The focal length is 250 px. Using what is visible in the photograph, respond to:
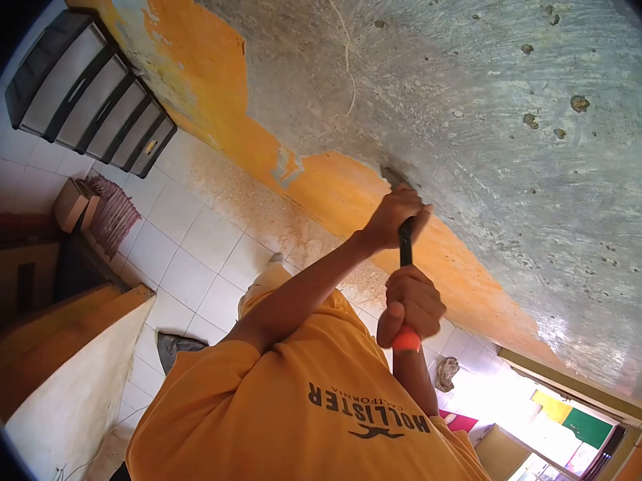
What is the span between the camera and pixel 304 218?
1479 millimetres

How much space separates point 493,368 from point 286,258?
2603 millimetres

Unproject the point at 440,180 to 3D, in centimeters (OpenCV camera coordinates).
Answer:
(19.1, -9.9, 35.8)

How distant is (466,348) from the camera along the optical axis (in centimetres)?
187.1

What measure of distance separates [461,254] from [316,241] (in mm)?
1056

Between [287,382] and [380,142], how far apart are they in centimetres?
37.3

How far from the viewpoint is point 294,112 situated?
0.449 m

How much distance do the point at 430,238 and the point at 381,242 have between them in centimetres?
28.9

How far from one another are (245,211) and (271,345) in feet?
3.817

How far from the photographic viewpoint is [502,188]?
0.261 meters

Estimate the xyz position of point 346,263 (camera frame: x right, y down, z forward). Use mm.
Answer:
(42, 38, 402)

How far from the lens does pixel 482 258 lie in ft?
1.612

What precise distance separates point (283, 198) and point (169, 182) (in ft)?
2.408

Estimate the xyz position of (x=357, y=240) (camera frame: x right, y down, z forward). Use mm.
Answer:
(63, 1, 422)

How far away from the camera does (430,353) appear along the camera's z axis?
1714 millimetres

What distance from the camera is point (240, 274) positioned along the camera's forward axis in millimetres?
1418

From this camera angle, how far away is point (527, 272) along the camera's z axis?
38.1 centimetres

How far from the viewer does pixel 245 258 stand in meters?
1.417
